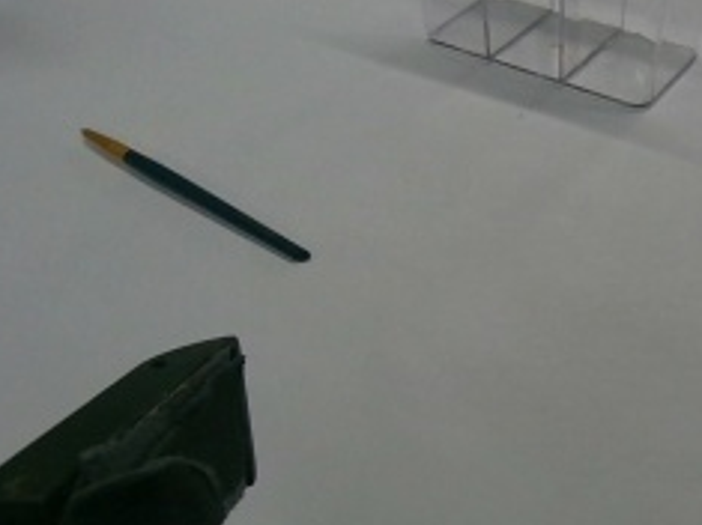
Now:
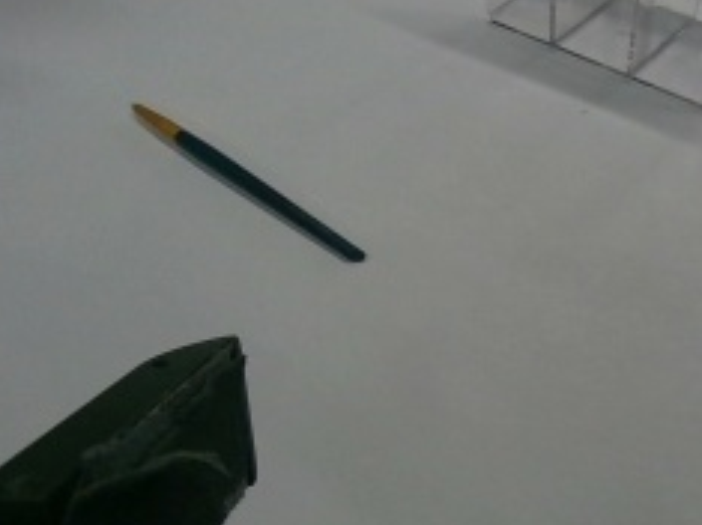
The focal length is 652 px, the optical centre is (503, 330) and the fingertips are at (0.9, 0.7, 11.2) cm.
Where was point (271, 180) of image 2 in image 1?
[218, 191]
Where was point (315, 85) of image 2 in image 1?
[261, 104]
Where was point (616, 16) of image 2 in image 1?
[549, 31]
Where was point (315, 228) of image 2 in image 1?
[262, 233]
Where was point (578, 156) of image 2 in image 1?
[515, 156]
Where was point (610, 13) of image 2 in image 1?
[543, 28]
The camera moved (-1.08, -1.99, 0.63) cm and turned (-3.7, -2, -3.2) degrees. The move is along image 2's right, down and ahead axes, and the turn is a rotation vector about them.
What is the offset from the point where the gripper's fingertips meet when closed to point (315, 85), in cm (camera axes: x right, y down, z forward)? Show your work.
In image 1: (261, 104)
Lens distortion: small
Without the rotation = (261, 104) rotated by (3.7, 2, 3.2) degrees = (295, 46)
Parallax in y = 46 - 85 = -39 px
Pixels from centre = 46 - 330 = -284 px
Depth = (focal length * move down - pixels from centre * move ahead) / parallax = (652 * (-1.99) - (-284) * 0.63) / (-39) = (-1297.48 - (-178.92)) / (-39) = -1118.56 / (-39) = 28.7 cm
Right of the camera = (x - centre x) * depth / focal length = (315 - 503) * 28.7 / 652 = -8.3 cm
Down from the camera = (y - centre y) * depth / focal length = (85 - 330) * 28.7 / 652 = -10.8 cm
From the fingertips = (right, down, depth) - fingertips = (-8.3, -10.8, 28.7) - (0.9, 0.7, 11.2) = (-9.2, -11.5, 17.5) cm
Between the fingers? no
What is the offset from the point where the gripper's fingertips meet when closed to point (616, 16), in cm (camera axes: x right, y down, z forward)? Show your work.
In image 1: (549, 31)
Lens distortion: small
Without the rotation = (549, 31) rotated by (3.7, 2, 3.2) degrees = (592, -19)
Parallax in y = -19 - 16 = -35 px
Pixels from centre = -19 - 330 = -349 px
Depth = (focal length * move down - pixels from centre * move ahead) / parallax = (652 * (-1.99) - (-349) * 0.63) / (-35) = (-1297.48 - (-219.87)) / (-35) = -1077.61 / (-35) = 30.8 cm
Right of the camera = (x - centre x) * depth / focal length = (616 - 503) * 30.8 / 652 = 5.3 cm
Down from the camera = (y - centre y) * depth / focal length = (16 - 330) * 30.8 / 652 = -14.8 cm
From the fingertips = (right, down, depth) - fingertips = (5.3, -14.8, 30.8) - (0.9, 0.7, 11.2) = (4.4, -15.5, 19.6) cm
Between the fingers? no
